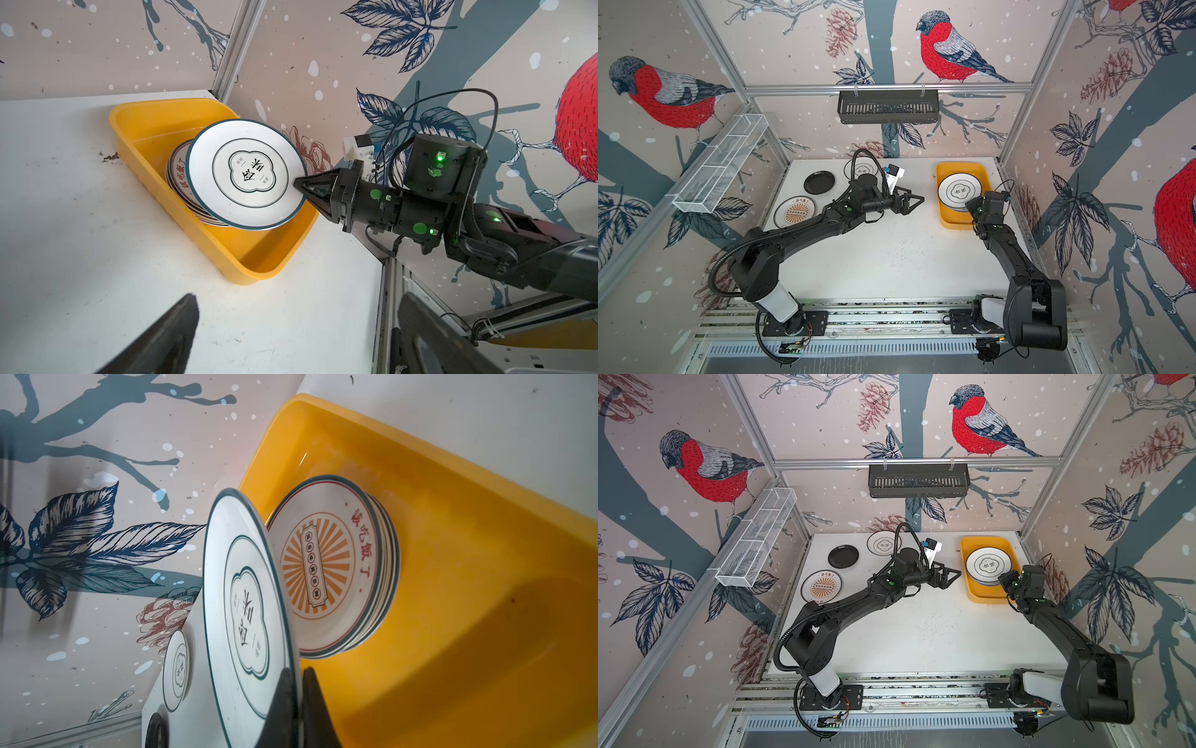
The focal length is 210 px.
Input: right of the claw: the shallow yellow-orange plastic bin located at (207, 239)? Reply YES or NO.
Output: NO
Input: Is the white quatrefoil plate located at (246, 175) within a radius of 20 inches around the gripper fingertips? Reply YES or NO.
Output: YES
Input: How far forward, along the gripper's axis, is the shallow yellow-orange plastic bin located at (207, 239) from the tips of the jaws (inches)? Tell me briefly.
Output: Close to 6.5 inches.
